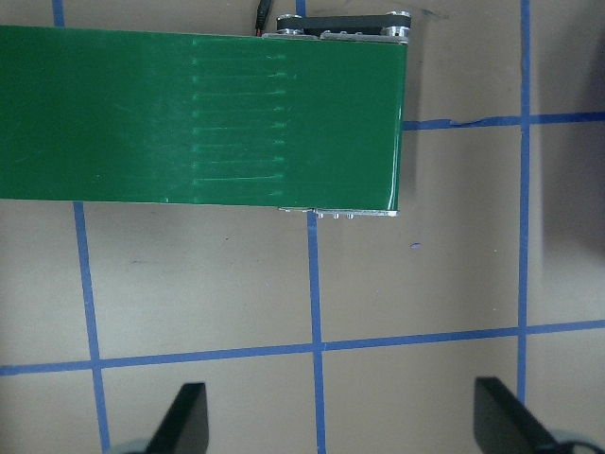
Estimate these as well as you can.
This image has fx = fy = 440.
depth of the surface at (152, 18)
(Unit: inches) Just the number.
17.2

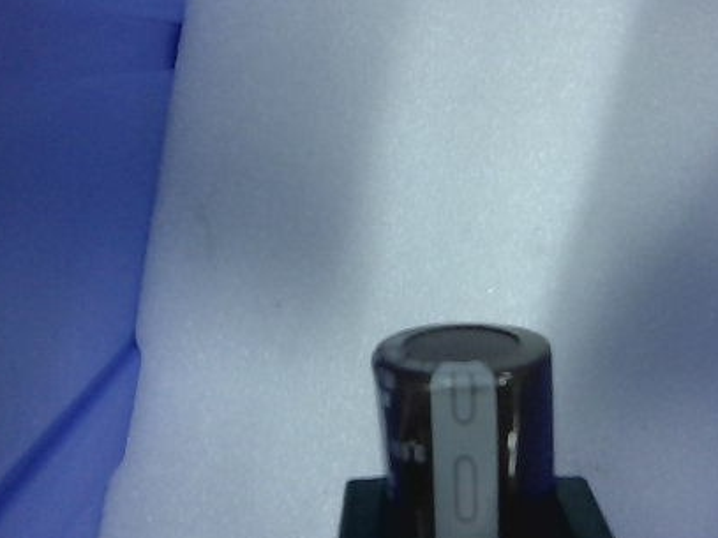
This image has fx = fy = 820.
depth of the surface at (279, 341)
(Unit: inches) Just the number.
9.3

